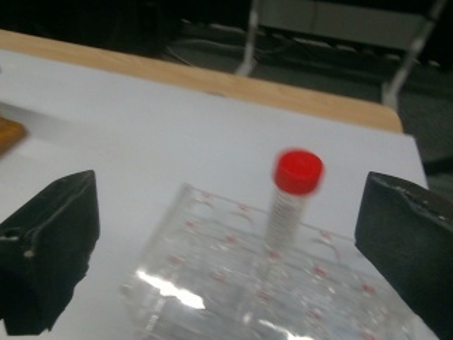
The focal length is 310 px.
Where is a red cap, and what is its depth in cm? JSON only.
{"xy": [299, 166], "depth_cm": 13.2}
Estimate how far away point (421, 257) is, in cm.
6.7
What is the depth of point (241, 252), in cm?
16.7
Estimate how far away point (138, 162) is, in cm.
31.4
